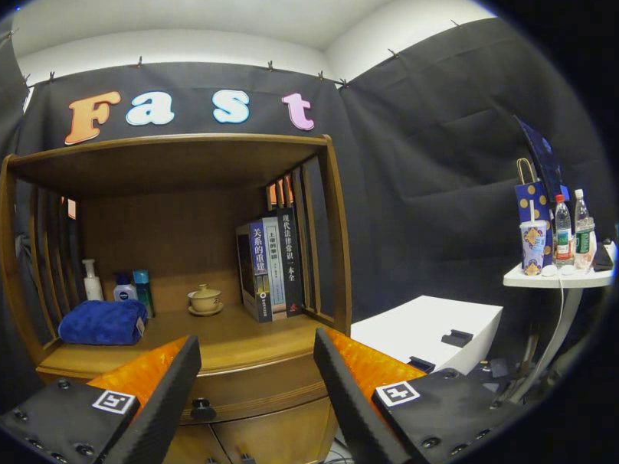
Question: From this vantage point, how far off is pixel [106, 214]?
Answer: Pixel [106, 214] has a depth from the camera of 52.3cm.

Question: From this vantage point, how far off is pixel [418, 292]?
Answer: Pixel [418, 292] has a depth from the camera of 123.3cm.

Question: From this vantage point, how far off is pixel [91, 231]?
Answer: Pixel [91, 231] has a depth from the camera of 49.5cm.

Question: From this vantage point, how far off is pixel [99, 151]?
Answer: Pixel [99, 151] has a depth from the camera of 26.6cm.

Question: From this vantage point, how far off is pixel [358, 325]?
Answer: Pixel [358, 325] has a depth from the camera of 76.6cm.

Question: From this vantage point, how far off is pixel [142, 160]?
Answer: Pixel [142, 160] has a depth from the camera of 35.1cm.

